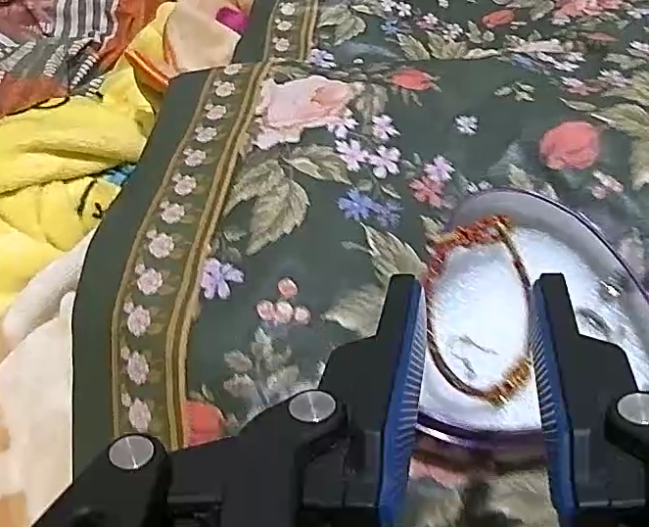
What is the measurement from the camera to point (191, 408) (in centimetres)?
21.1

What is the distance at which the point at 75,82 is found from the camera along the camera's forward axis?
2.091 ft

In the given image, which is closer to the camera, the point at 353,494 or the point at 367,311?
the point at 353,494

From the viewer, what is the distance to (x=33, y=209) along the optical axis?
1.098ft

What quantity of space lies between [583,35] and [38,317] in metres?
0.352

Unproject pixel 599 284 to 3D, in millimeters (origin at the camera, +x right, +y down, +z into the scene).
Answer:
(98, 10, 202)

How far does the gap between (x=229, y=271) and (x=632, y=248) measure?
0.539ft

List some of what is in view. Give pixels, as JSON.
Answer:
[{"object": "brown-and-orange beaded necklace", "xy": [483, 305]}, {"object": "floral dark-green bedspread", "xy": [579, 22]}]

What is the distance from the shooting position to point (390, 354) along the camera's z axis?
99 mm

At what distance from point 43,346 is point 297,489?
0.699 feet

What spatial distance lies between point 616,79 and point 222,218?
8.37 inches

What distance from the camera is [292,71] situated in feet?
1.020

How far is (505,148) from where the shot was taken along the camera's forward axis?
259mm

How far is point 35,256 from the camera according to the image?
0.319m

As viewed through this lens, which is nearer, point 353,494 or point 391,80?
point 353,494

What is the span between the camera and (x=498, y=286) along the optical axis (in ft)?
0.681

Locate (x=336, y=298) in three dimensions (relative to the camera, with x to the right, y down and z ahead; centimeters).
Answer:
(0.4, 1.3, 22.6)

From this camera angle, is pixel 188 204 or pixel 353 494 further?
pixel 188 204
